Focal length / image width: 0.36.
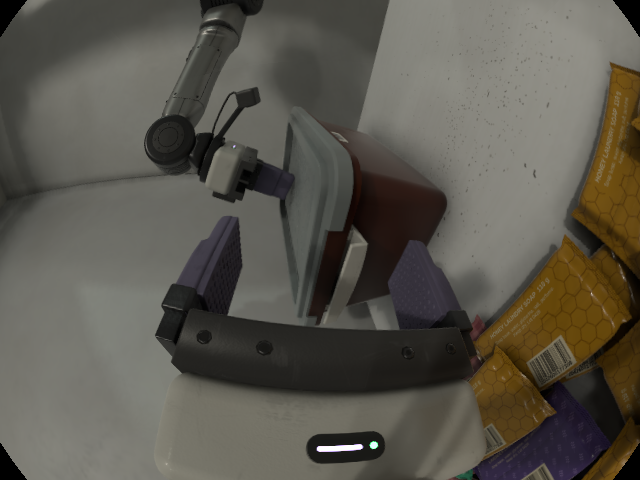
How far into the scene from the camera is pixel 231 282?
11.1 centimetres

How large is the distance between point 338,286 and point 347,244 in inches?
1.39

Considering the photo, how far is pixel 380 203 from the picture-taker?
0.177m

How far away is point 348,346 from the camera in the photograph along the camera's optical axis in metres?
0.061

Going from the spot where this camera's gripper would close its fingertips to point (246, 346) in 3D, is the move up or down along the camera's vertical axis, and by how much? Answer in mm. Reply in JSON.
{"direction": "down", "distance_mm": 21}

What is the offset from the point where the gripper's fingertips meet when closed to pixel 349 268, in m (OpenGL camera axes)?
(0.021, -0.014, -0.042)

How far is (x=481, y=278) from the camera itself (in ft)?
0.554

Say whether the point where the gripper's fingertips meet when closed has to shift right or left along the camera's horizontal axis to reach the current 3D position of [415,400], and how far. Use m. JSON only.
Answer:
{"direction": "right", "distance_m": 0.025}

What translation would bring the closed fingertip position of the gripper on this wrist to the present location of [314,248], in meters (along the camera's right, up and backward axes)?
(-0.006, 0.001, -0.057)

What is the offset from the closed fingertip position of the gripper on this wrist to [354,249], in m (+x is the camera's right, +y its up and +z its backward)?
(0.023, 0.001, -0.029)

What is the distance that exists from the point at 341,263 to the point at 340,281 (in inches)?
0.87

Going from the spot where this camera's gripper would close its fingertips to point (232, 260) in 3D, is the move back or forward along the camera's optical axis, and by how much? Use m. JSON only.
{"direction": "back", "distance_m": 0.019}

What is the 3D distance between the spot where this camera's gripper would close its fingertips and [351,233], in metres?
0.049

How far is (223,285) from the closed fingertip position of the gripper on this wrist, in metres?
0.058

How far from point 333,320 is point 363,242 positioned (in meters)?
0.103

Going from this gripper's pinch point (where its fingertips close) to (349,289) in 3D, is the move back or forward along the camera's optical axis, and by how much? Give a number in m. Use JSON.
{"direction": "forward", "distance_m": 0.063}

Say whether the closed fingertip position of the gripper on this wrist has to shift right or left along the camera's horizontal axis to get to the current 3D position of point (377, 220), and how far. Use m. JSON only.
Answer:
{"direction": "right", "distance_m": 0.047}

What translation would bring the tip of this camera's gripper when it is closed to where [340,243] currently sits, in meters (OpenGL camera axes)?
(0.014, 0.005, -0.044)

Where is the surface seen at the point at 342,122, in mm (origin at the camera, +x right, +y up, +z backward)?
(76, 396, -697)

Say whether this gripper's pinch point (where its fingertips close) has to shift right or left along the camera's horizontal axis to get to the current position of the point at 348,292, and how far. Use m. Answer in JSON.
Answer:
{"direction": "right", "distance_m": 0.024}
